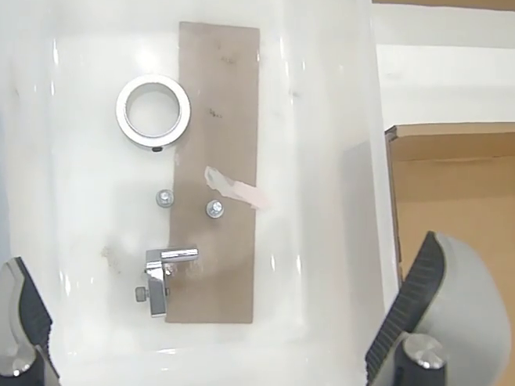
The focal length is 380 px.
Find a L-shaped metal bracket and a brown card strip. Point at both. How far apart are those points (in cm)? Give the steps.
L-shaped metal bracket: pixel (160, 277), depth ≈ 26.1 cm
Brown card strip: pixel (218, 171), depth ≈ 27.0 cm
Offset across the image ≈ 8.5 cm
Depth offset = 27.0 − 26.1 = 0.9 cm
Distance = √(offset across the image² + depth offset²) = √(8.5² + 0.9²) = 8.5 cm
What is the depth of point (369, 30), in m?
0.190
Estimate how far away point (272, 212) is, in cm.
27.5
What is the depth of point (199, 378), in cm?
26.4
